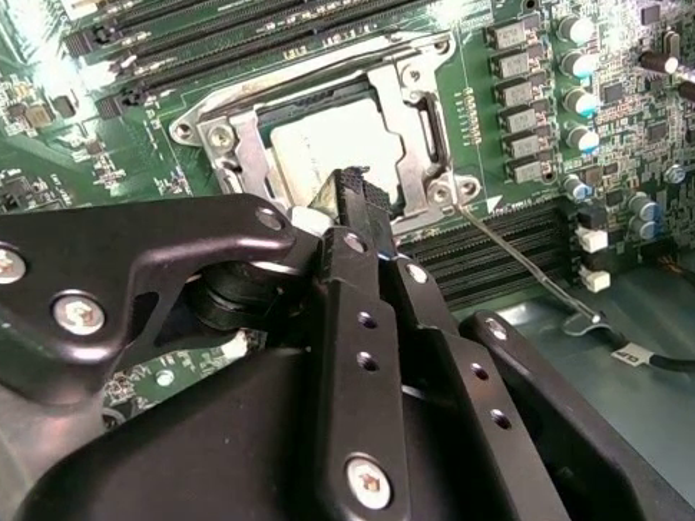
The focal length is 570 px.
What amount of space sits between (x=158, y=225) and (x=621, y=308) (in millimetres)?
207

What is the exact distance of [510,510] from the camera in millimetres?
74

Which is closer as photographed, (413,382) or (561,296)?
(413,382)

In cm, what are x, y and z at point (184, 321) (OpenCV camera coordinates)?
(-3.3, 1.2, 11.4)

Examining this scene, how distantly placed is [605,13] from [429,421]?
0.169 meters

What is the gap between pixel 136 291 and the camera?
0.088m

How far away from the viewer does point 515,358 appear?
0.381 ft

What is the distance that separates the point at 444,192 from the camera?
217mm

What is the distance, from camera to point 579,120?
214mm

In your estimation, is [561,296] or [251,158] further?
[561,296]

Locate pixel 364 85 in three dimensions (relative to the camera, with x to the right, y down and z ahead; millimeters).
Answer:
(6, -60, 193)

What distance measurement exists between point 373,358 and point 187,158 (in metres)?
0.135

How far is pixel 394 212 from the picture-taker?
0.217 meters

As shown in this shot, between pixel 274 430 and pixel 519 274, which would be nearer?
pixel 274 430

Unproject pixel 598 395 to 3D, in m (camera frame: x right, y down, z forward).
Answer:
(0.091, 0.049, 0.214)

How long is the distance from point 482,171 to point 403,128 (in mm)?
40

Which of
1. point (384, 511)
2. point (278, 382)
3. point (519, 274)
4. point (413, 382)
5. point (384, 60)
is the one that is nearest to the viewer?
point (384, 511)

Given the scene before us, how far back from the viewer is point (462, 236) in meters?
0.234

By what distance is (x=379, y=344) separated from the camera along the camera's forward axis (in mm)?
97

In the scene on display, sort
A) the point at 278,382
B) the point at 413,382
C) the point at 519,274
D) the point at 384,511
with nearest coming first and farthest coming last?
1. the point at 384,511
2. the point at 278,382
3. the point at 413,382
4. the point at 519,274

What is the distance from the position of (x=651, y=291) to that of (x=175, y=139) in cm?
20.0

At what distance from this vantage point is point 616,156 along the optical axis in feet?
0.740

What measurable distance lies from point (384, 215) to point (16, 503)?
0.107 metres
